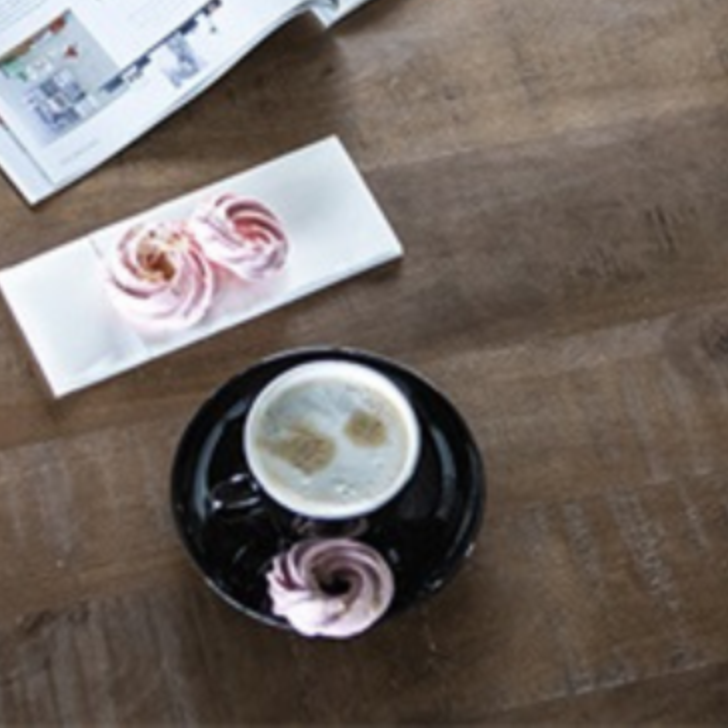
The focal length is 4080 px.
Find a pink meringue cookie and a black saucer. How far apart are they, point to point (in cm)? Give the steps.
Pink meringue cookie: pixel (331, 587), depth ≈ 191.6 cm
Black saucer: pixel (269, 529), depth ≈ 193.3 cm
Gap in the image plane ≈ 3.8 cm
Depth gap = 193.3 − 191.6 = 1.7 cm
Distance = √(gap in the image plane² + depth gap²) = √(3.8² + 1.7²) = 4.2 cm
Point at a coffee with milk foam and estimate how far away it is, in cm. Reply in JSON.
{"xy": [333, 439], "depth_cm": 193.8}
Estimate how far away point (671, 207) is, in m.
2.06
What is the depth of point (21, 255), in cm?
205.2
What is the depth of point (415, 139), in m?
2.09
